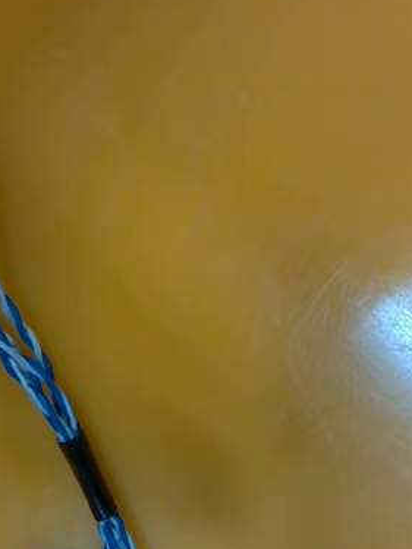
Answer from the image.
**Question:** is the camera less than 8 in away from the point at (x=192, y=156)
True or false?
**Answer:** True

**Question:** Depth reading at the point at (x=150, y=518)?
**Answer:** 4.7 in

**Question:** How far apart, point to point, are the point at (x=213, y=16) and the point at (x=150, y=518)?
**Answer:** 3.8 in

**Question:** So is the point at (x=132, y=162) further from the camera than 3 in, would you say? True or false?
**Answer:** True

